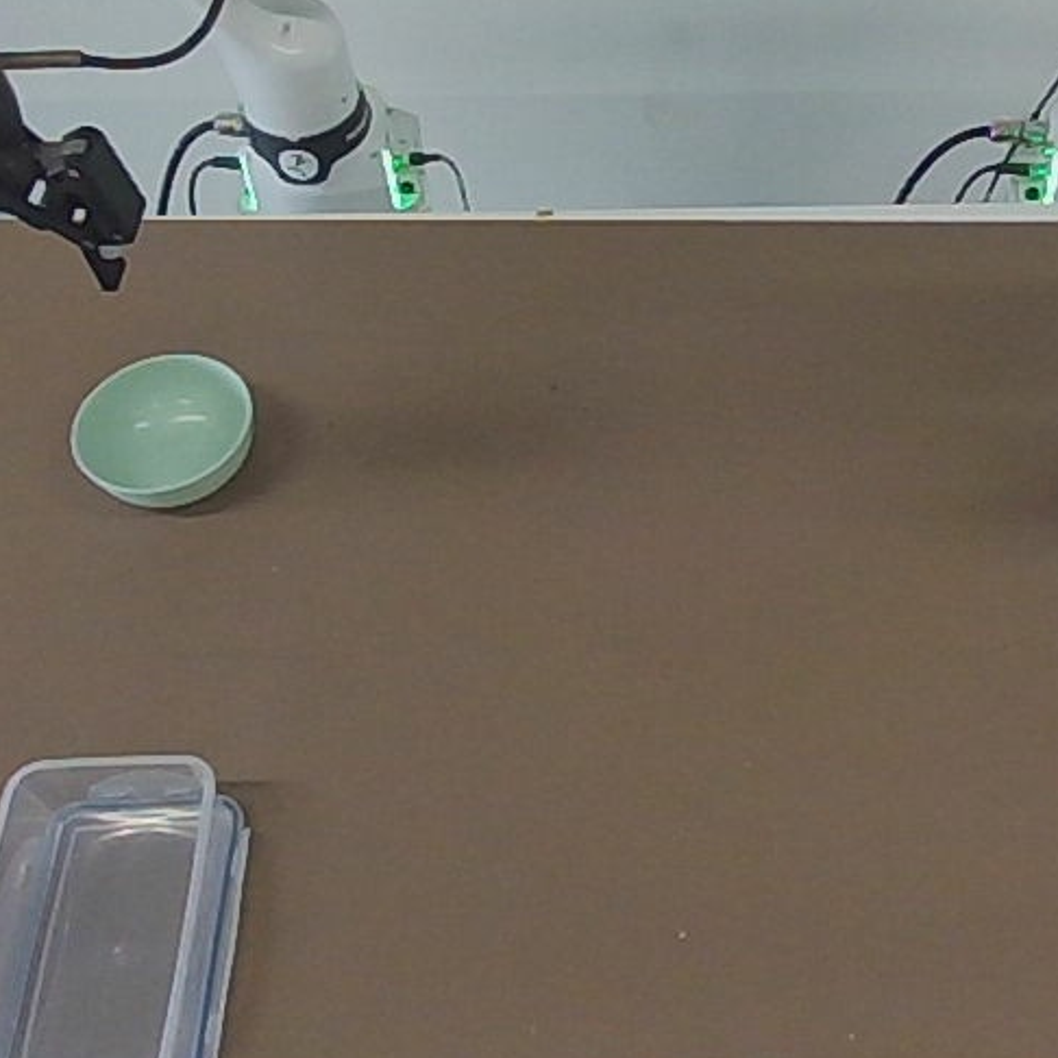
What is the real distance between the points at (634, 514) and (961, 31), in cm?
108.6
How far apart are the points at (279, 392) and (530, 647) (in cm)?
33.1
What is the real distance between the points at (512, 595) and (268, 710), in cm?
19.1
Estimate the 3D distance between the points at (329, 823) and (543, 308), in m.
0.485
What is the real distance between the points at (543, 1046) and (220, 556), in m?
0.446
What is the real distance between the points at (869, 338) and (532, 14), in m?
0.872
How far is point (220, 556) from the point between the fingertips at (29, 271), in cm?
33.7
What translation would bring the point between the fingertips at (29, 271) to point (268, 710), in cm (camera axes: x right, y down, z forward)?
5.8, 28.0, 21.6
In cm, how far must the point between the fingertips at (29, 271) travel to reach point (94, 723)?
36.1
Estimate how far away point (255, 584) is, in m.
1.015
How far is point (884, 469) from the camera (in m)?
1.084
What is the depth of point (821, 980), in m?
0.853
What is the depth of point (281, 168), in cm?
129.2
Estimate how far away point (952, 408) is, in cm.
112.6
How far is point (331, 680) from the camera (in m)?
0.968
